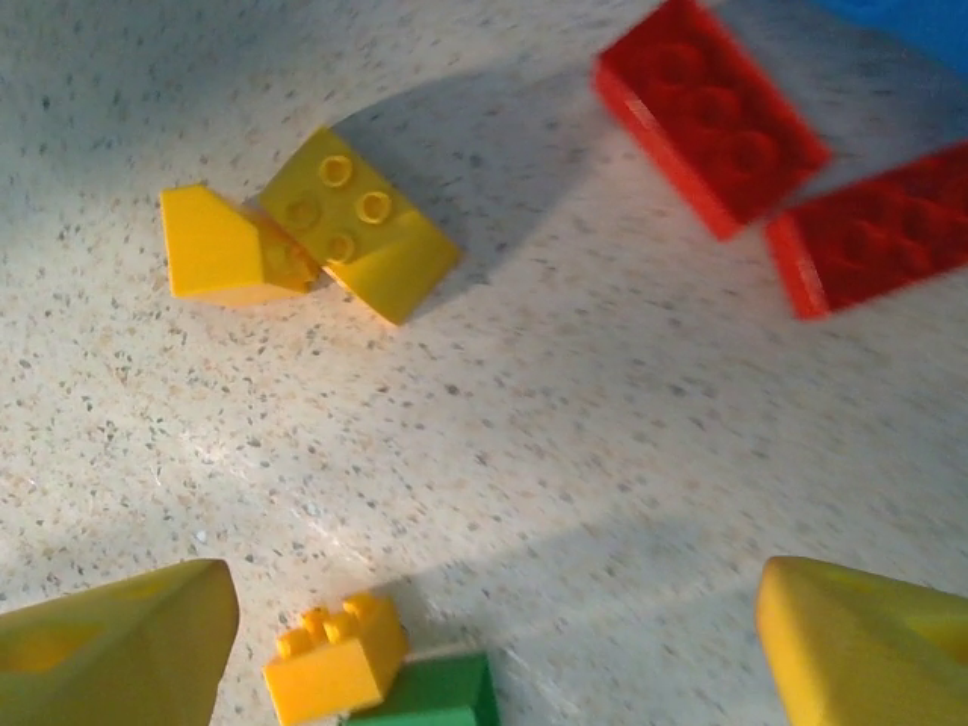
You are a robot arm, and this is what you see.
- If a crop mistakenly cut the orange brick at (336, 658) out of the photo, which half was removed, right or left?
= left
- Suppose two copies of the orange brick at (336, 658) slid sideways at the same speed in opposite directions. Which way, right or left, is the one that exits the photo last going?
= right
